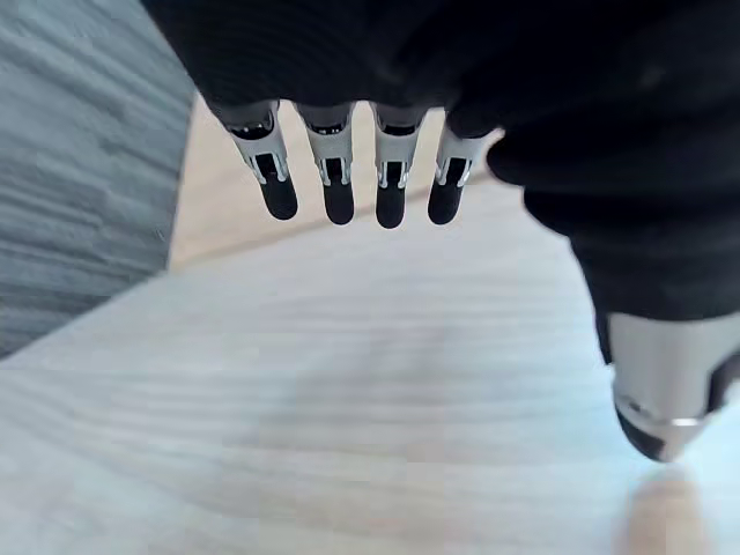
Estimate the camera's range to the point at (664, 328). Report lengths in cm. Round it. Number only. 9
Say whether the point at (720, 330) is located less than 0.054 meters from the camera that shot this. no
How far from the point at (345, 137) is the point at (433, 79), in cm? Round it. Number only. 8
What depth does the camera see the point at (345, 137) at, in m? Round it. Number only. 0.13
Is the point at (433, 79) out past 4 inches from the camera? no
